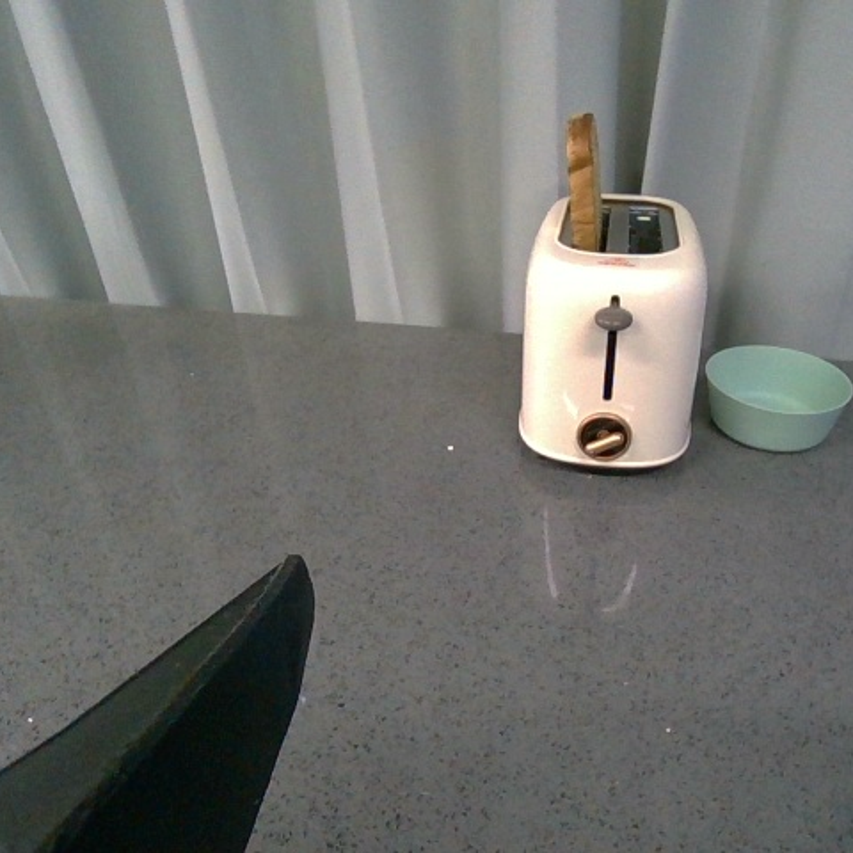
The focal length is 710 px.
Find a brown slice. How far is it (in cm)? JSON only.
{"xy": [580, 132], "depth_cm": 50.2}
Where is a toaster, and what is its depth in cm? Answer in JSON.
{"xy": [615, 315], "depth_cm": 44.6}
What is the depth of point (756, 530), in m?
0.49
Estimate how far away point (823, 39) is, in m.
0.58
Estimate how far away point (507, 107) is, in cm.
64.7
